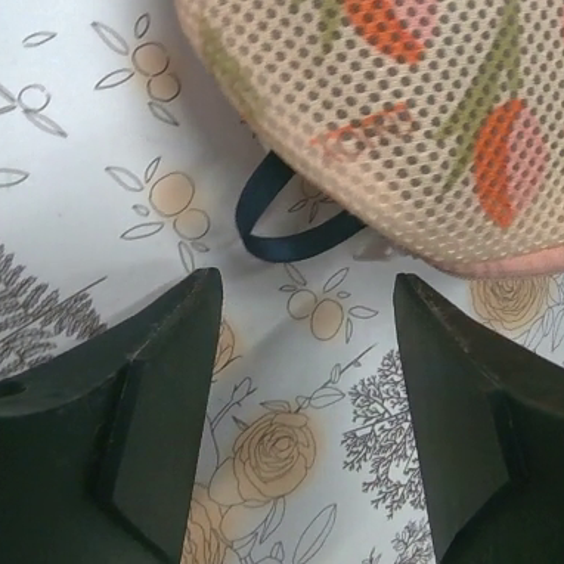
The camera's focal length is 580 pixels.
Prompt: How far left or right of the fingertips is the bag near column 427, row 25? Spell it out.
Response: Right twenty-six millimetres

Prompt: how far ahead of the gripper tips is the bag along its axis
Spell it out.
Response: Thirty millimetres

